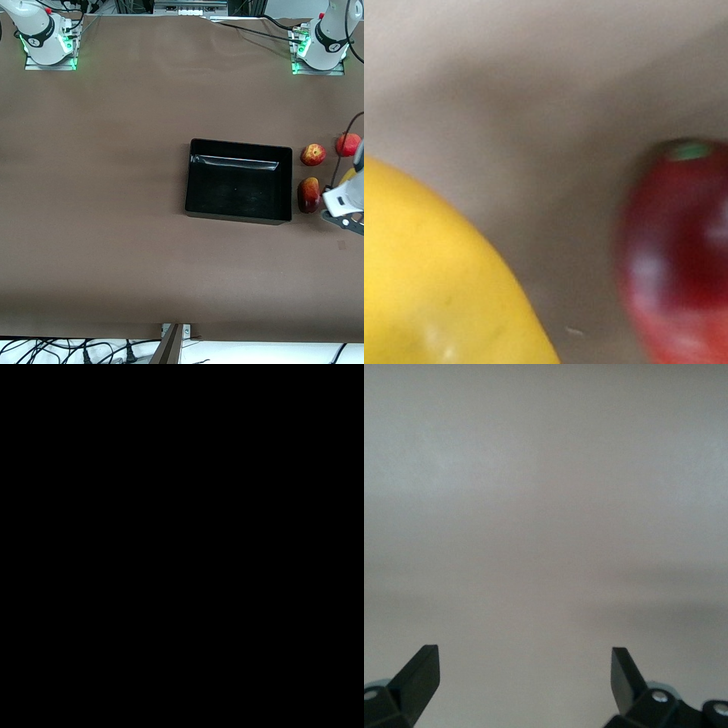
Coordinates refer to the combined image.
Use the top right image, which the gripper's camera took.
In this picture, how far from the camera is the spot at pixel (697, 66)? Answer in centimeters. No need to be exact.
20 cm

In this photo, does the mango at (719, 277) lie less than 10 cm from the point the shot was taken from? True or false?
False

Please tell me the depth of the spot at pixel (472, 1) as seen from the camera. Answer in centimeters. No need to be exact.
19 cm

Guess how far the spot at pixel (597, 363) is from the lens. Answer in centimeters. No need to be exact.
24 cm

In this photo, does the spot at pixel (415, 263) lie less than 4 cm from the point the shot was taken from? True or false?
False

